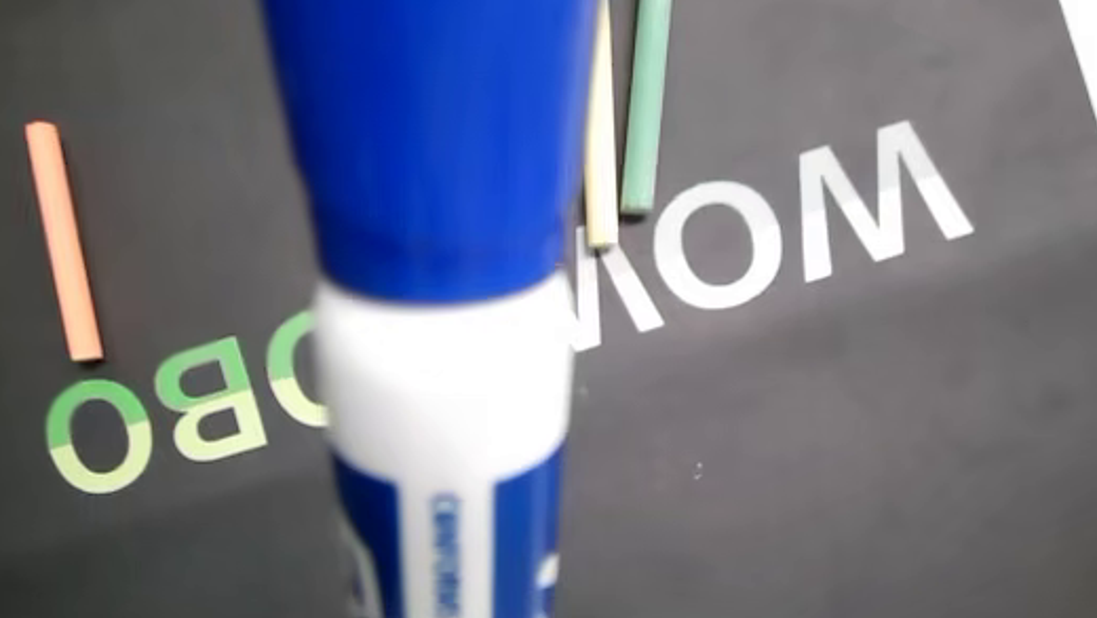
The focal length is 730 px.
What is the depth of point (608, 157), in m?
0.227
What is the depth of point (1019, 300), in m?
0.224
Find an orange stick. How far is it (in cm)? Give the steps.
Location: (45, 142)
Edge pixels: (39, 123), (87, 359)
Apparent span = sqrt((87 - 39)^2 + (359 - 123)^2) = 241 px
Actual span: about 8.0 cm
Distance = focal length * actual span / apparent span = 730 * 8.0 / 241 = 24.2 cm
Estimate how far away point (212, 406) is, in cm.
25.2
